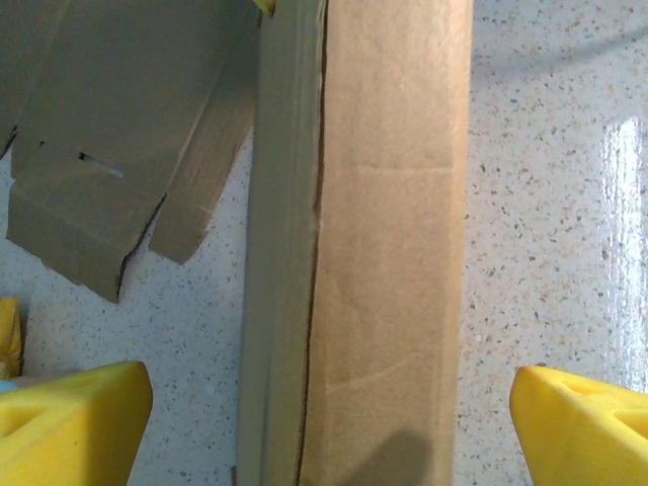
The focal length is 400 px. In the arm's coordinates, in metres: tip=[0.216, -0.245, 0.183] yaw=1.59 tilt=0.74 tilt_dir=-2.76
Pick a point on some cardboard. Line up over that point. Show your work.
Cardboard: pixel (129, 96)
Going straight down, the gripper lands at: (415, 350)
Error right in the picture: about -0.250 m
Error up in the picture: about 0.224 m
Picture right, in the arm's axes = (cos(yaw), sin(yaw)) = (cos(1.59), sin(1.59)) = (-0.019, 1.000)
Picture up, in the arm's axes = (-sin(yaw), cos(yaw)) = (-1.000, -0.019)
Move = error right * picture right + error up * picture up = -0.250 * (-0.019, 1.000) + 0.224 * (-1.000, -0.019) = (-0.219, -0.254) m
Target = tip + move = (0.216, -0.245) + (-0.219, -0.254) = (-0.003, -0.499) m
Distance to move = sqrt((-0.219)^2 + (-0.254)^2) = 0.335 m
Lined up before the move (within 0.02 m)? 0.335 >= 0.02, so no
